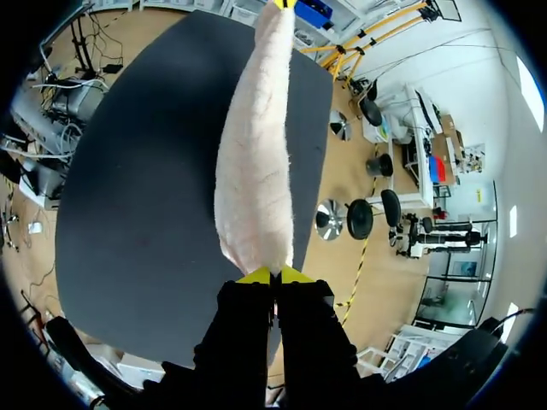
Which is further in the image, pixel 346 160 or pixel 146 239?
pixel 346 160

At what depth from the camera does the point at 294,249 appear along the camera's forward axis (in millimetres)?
470

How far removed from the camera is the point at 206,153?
1.247ft

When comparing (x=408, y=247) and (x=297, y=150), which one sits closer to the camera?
(x=297, y=150)

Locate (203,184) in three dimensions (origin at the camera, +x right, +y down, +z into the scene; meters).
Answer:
(-0.164, -0.040, 0.375)

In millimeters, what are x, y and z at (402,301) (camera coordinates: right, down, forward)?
(2133, 1700, 2191)

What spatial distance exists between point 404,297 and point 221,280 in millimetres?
3333

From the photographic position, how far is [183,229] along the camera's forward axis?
13.70 inches

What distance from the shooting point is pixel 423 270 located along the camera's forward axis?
269.4 centimetres

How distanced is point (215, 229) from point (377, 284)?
219.5 centimetres

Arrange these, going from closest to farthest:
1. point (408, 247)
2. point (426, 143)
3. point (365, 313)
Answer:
point (426, 143) < point (365, 313) < point (408, 247)

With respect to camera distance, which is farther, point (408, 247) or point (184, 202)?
point (408, 247)

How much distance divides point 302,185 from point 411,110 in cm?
183.5

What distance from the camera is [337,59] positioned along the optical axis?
1.190 metres

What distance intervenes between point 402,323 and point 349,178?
3.203m

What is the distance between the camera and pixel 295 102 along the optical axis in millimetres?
503

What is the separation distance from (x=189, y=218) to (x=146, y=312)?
0.264 m

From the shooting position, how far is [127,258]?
0.913 feet

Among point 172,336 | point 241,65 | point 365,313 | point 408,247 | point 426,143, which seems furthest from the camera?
point 408,247

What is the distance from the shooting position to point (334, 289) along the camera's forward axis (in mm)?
1481

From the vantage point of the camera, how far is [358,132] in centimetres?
173.2

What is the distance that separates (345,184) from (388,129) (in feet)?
3.253

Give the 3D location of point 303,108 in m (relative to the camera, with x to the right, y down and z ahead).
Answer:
(0.083, -0.303, 0.516)
